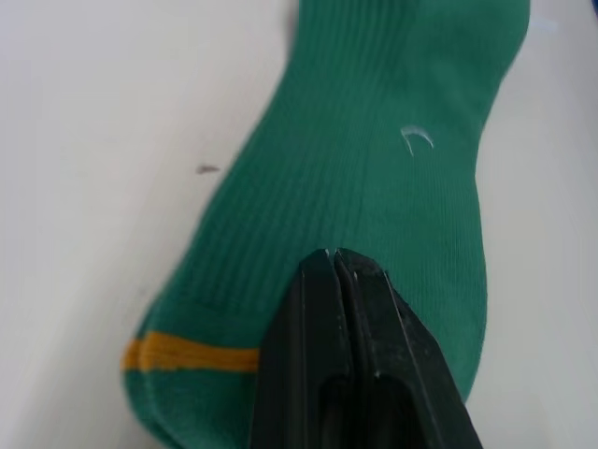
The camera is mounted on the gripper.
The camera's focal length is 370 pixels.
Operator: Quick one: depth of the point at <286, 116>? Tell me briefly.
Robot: The range from the camera to the point at <286, 116> is 11.7 cm.
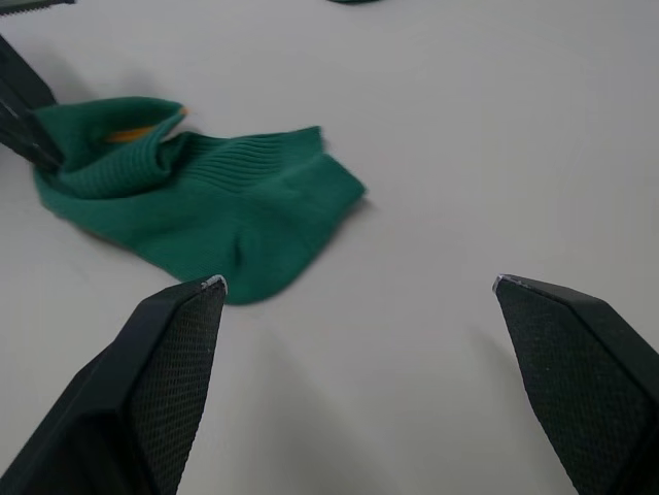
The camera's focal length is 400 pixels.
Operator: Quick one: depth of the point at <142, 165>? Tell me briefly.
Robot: The range from the camera to the point at <142, 165> is 17.6 cm.
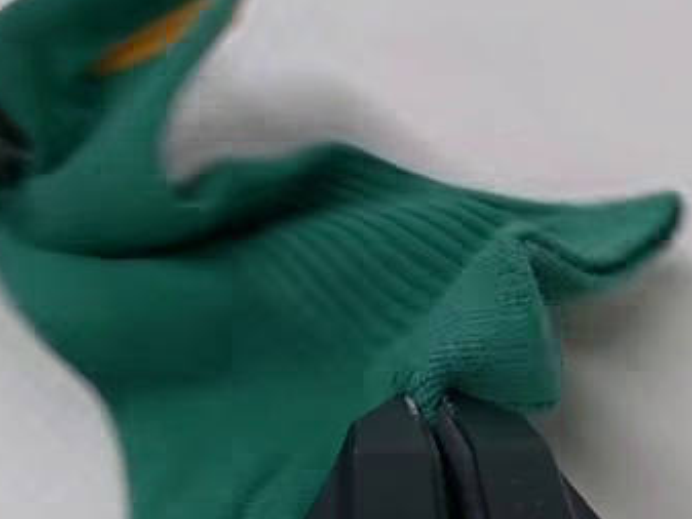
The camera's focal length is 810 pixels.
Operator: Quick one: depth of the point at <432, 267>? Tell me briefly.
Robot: The range from the camera to the point at <432, 267> is 14.0 cm.
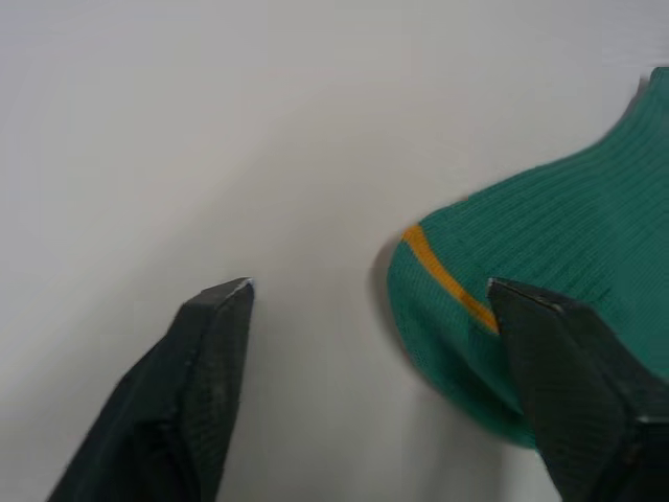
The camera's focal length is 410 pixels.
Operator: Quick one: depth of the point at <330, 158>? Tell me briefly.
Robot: The range from the camera to the point at <330, 158> is 12.6 cm.
